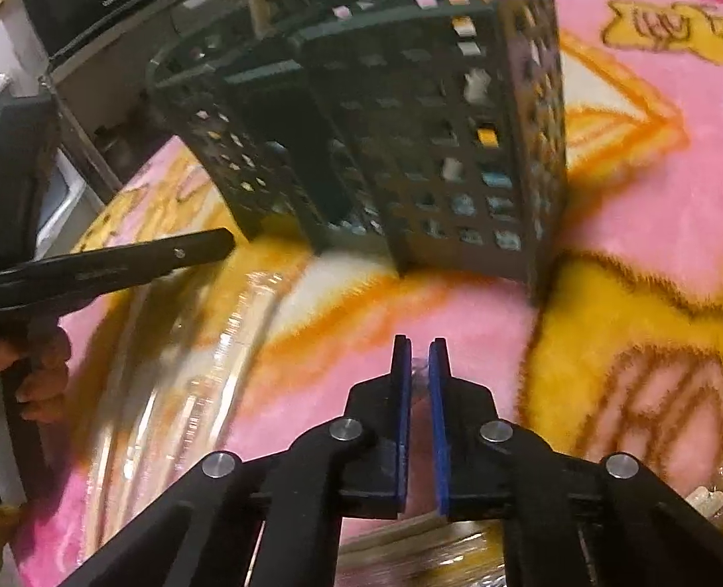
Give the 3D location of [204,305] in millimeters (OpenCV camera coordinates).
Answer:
(-89, 8, 219)

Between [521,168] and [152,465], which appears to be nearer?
[521,168]

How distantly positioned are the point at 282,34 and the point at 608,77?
21.0cm

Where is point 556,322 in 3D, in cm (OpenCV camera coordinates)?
(6.9, 1.2, 13.3)

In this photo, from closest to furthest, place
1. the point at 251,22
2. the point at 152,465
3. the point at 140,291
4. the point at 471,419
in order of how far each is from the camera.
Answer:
the point at 471,419
the point at 152,465
the point at 251,22
the point at 140,291

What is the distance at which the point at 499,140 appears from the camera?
0.325ft

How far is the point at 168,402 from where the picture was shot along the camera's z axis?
0.185 m

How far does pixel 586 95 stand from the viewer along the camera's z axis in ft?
0.664

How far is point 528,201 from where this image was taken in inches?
4.42

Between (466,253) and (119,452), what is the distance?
0.662 ft

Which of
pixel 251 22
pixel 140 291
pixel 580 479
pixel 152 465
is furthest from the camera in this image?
pixel 140 291

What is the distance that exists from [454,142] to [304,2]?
0.128 m

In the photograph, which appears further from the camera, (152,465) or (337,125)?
(152,465)

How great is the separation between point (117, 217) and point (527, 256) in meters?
0.417

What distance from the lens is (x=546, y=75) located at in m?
0.109

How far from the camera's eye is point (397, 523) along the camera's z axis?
0.376 feet

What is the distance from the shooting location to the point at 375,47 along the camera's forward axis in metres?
0.093

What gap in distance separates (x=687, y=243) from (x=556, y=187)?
2.41 inches

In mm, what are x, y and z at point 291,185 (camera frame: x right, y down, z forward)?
(-32, -47, 175)

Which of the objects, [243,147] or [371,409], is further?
[243,147]

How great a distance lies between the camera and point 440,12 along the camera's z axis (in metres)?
0.076

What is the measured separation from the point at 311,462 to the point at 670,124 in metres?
0.233

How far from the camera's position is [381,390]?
10.2cm
